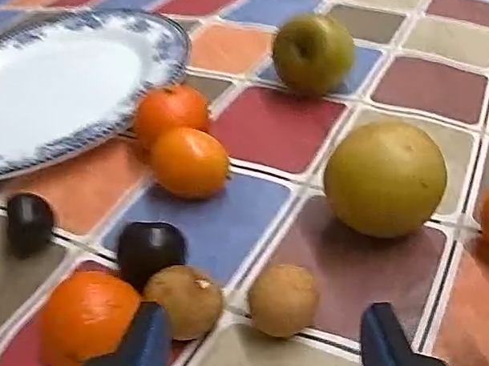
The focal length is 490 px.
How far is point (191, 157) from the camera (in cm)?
21.7
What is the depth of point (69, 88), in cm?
31.9
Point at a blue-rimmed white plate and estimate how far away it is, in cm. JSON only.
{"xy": [49, 91], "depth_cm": 31.9}
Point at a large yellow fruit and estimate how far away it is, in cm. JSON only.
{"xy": [387, 174], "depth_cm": 17.9}
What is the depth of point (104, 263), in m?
0.21
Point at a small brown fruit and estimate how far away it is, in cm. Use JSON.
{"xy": [191, 301], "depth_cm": 16.6}
